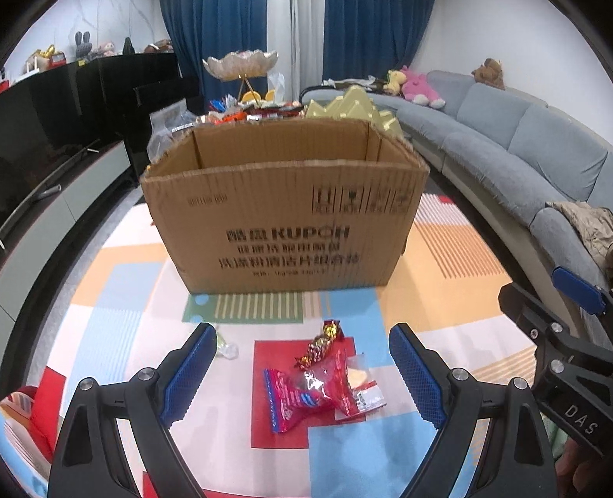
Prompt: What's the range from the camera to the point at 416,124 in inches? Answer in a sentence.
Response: From the lens, the point at 416,124 is about 50.9 in away.

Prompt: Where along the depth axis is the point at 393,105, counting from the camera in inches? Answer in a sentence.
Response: The point at 393,105 has a depth from the camera of 61.1 in.

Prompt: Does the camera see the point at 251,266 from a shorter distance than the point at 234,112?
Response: Yes

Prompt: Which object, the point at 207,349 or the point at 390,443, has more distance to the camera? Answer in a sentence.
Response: Between the point at 207,349 and the point at 390,443, the more distant from the lens is the point at 390,443.

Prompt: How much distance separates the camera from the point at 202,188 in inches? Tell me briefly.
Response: The depth of the point at 202,188 is 6.2 in.

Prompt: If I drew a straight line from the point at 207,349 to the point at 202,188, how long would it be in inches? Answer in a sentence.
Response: Between the point at 207,349 and the point at 202,188, the distance is 4.4 in.

